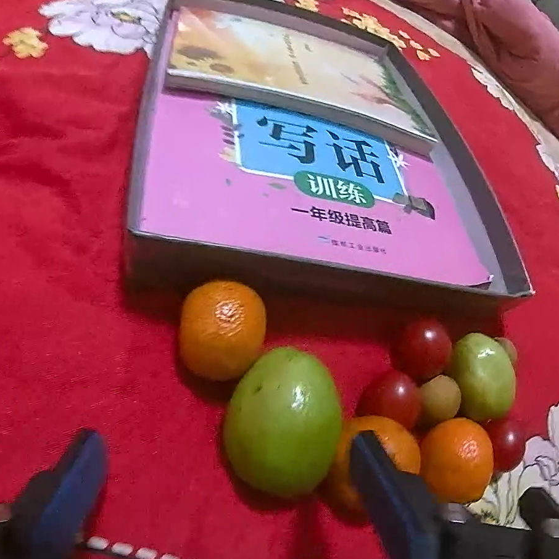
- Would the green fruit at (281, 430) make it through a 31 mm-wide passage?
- No
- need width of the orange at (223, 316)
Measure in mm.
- 31 mm
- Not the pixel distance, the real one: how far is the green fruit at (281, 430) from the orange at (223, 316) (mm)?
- 44 mm
